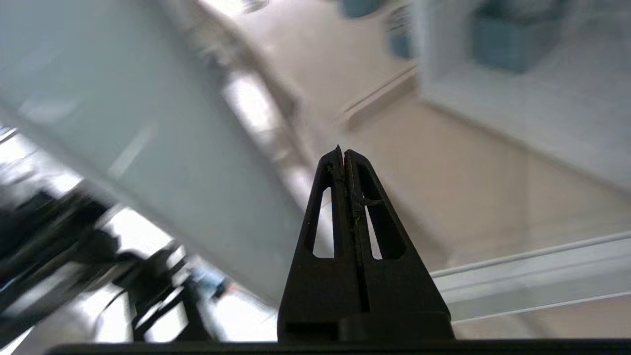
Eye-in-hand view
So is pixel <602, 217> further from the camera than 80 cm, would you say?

nope

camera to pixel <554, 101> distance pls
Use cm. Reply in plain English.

It's about 38.7 cm away.

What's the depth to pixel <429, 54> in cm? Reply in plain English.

About 45.1 cm from the camera.

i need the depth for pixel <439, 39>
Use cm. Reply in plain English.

44.3 cm from the camera.

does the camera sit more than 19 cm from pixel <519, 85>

yep

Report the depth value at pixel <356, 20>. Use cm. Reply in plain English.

Somewhere near 80.2 cm.

